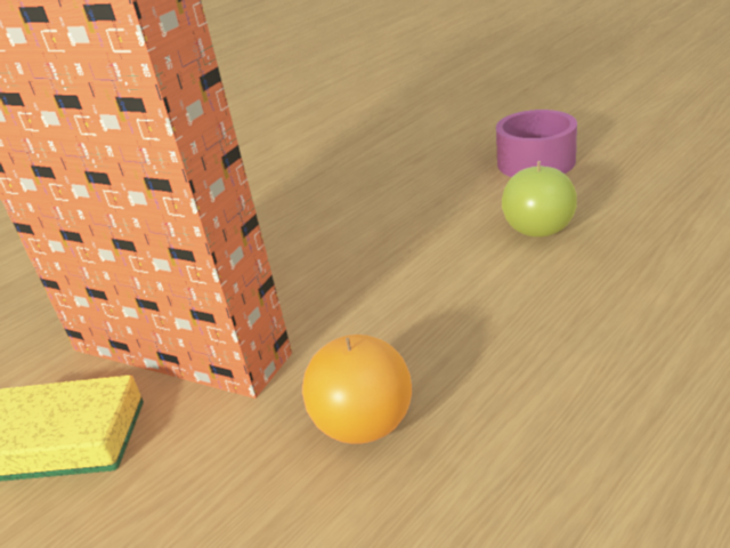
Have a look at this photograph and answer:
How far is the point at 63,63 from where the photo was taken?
436 millimetres

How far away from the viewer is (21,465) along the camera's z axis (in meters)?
0.506

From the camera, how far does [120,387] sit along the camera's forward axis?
542 millimetres

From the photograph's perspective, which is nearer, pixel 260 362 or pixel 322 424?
pixel 322 424

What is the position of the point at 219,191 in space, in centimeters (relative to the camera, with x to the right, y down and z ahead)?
(-10.0, -5.7, 47.6)

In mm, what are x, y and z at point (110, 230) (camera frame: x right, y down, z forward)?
(-189, -33, 513)

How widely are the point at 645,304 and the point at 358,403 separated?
0.912ft

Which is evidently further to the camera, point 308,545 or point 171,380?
point 171,380

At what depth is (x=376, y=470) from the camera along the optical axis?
477 mm

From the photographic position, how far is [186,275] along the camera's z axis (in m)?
0.503

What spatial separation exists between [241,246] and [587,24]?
3.252 feet

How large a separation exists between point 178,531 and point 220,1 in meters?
1.716

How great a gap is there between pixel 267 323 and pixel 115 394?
0.420ft

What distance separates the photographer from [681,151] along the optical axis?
0.800m

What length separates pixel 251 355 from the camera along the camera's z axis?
1.768 feet

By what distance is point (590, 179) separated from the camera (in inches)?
30.48

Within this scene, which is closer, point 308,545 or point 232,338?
point 308,545
